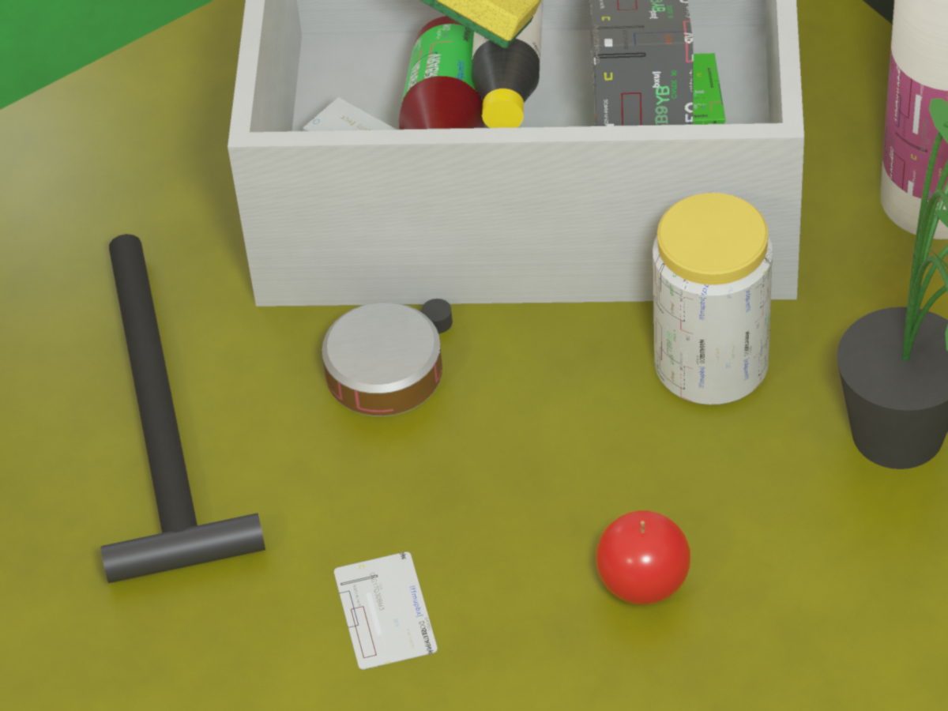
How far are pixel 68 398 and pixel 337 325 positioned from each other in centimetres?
20.4

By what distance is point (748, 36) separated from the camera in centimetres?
226.4

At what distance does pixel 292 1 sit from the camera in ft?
7.346

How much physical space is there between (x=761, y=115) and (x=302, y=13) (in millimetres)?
377

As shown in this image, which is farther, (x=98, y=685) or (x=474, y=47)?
(x=474, y=47)

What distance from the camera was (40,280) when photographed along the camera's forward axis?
2.144 metres

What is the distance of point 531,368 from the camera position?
2061 millimetres

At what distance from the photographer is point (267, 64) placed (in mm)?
2090

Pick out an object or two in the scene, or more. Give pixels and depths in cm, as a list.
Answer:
- cap (438, 314): 208.1 cm
- box (641, 62): 203.7 cm

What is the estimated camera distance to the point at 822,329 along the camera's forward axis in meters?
2.069

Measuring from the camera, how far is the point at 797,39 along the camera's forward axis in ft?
6.631

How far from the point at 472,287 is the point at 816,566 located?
1.121 ft

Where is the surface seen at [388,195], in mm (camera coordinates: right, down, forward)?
(-61, -114, 2018)

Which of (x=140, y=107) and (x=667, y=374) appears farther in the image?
(x=140, y=107)

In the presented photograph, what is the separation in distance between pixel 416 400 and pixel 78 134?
39.8cm

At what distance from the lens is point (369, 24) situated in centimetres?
228.4

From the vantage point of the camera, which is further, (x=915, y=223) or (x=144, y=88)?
(x=144, y=88)

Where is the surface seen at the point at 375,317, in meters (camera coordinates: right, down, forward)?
(-0.071, -0.028, 2.055)
